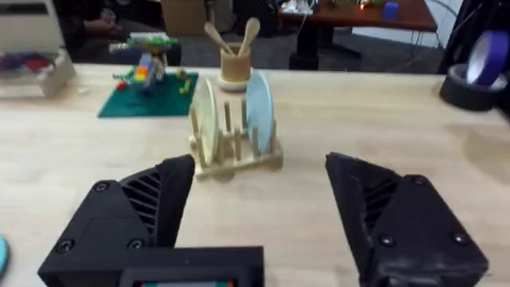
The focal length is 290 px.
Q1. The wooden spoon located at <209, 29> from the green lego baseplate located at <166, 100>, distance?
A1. Roughly 15.7 cm.

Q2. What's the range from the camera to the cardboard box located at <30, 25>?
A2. Roughly 59.0 cm.

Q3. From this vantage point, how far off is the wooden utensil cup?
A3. Roughly 56.0 cm.

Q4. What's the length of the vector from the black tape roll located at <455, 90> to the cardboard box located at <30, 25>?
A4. Roughly 83.6 cm.

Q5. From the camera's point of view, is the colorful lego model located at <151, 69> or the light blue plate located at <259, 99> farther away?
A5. The colorful lego model.

